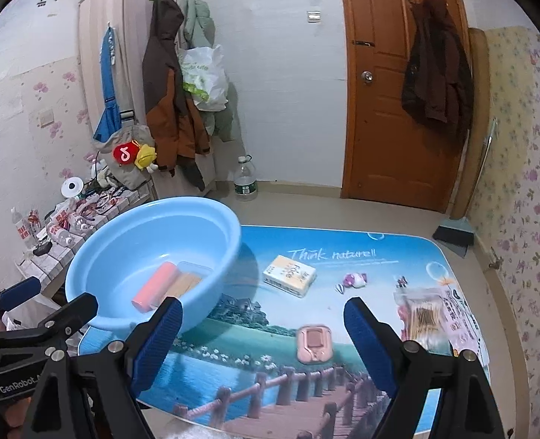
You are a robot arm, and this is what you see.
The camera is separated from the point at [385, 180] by 1.499 meters.
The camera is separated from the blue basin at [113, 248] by 0.314 meters.
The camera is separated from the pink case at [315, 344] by 0.216 meters.
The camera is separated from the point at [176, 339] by 0.246 meters.
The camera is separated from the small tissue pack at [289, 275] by 0.311 meters.
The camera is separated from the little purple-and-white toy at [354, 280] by 0.306 meters.
